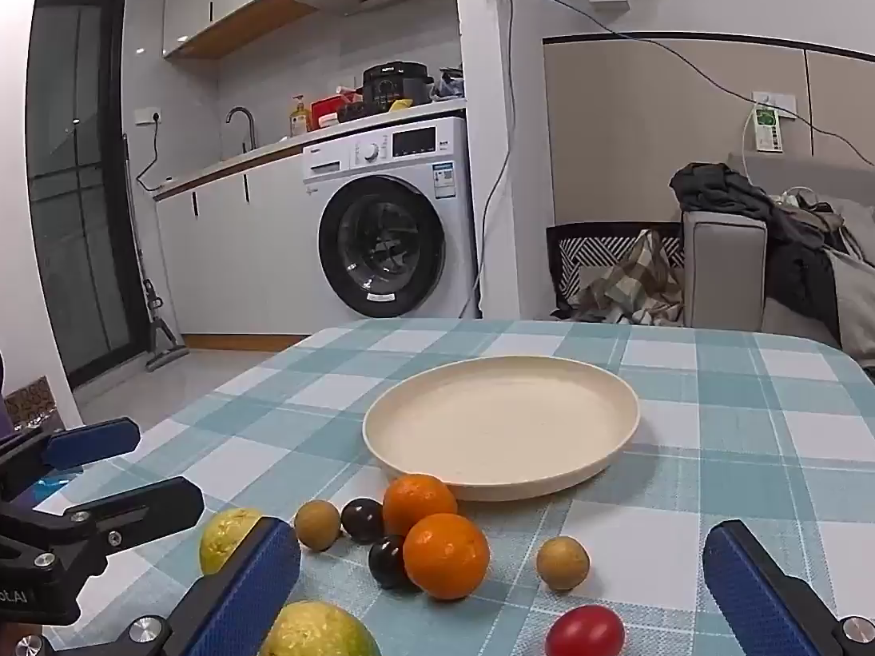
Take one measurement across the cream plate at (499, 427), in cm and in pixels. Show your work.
True size ≈ 19.4 cm
Edges: (363, 427), (636, 427)
Size in the image = 636 - 363 = 273 px
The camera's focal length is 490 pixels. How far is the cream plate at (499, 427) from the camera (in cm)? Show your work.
Depth = focal length × true size / size in the image = 490 × 19.4 / 273 = 34.8 cm
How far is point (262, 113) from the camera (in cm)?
206.7
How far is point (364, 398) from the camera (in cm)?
45.7
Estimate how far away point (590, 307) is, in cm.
198.8
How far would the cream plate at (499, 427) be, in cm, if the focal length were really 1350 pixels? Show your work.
Depth = focal length × true size / size in the image = 1350 × 19.4 / 273 = 95.9 cm
